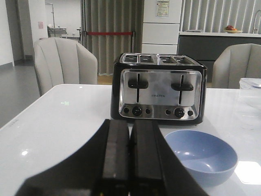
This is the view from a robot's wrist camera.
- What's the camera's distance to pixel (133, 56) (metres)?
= 0.670
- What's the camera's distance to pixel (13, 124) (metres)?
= 0.557
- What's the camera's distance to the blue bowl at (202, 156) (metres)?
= 0.424
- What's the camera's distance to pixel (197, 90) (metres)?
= 0.533
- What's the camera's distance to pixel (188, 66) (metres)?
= 0.517
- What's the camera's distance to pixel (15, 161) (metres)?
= 0.408
